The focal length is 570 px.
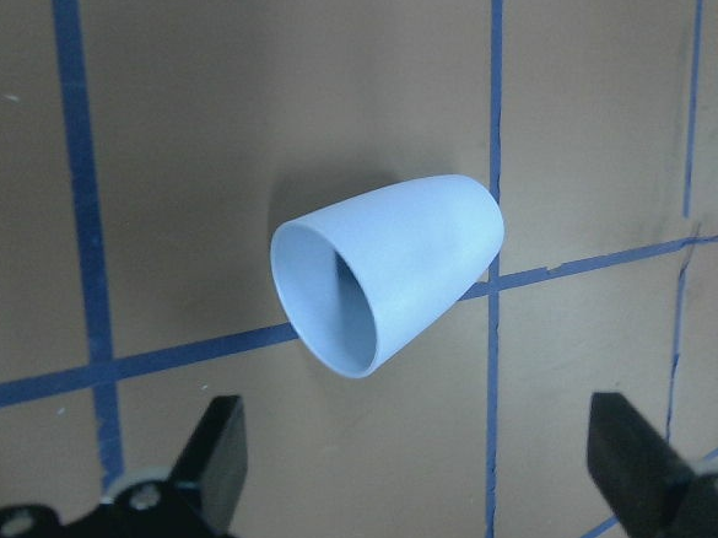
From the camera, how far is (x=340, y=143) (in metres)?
0.300

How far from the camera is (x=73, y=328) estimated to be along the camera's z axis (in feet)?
0.791

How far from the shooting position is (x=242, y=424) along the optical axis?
14.6 centimetres

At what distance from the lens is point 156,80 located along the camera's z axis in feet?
0.810

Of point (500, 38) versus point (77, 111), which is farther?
point (500, 38)

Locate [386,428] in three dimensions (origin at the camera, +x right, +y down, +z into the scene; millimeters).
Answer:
(16, 94, 341)

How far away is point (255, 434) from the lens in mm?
294

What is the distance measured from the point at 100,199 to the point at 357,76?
14.2 centimetres

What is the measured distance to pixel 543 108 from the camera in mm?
381

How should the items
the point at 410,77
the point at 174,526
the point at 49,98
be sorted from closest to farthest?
the point at 174,526 < the point at 49,98 < the point at 410,77

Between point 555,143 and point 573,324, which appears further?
point 573,324

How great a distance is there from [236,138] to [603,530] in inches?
17.82

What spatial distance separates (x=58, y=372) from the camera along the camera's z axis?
0.788ft

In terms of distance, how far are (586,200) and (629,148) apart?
2.54 inches

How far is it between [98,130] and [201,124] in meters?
0.043

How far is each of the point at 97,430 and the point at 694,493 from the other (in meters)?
0.232

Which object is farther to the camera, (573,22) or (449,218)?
(573,22)

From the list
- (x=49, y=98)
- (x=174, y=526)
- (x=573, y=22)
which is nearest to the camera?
(x=174, y=526)

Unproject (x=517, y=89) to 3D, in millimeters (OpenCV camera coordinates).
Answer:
(101, -115, 365)

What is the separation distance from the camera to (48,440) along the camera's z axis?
9.49 inches

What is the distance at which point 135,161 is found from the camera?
247mm

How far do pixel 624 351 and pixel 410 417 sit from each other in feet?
0.750

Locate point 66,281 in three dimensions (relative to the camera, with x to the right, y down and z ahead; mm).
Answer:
(-119, 5, 238)
